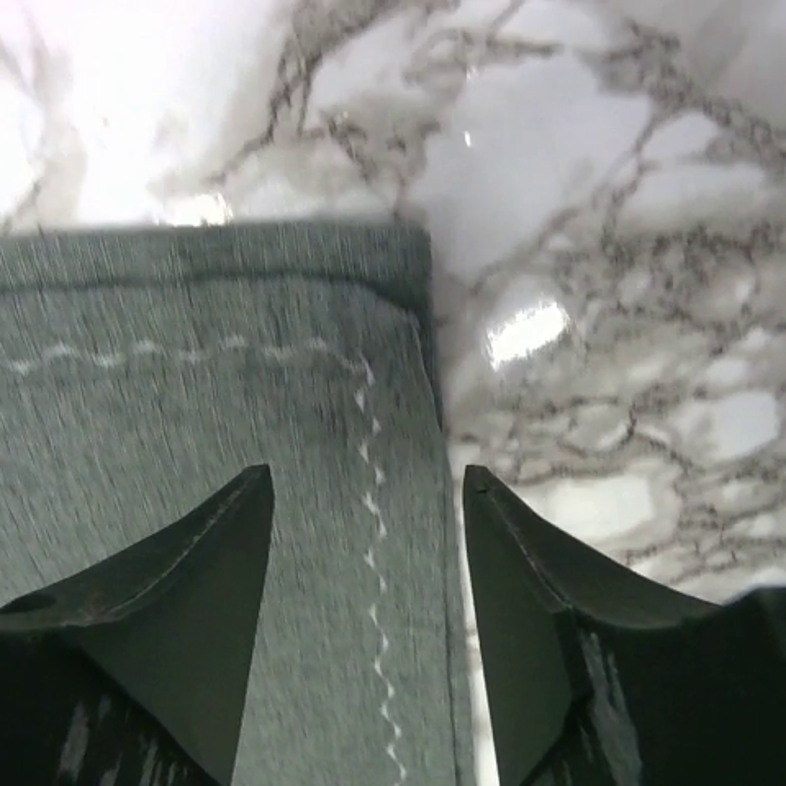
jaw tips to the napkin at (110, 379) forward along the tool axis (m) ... 0.03
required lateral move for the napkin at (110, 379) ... left
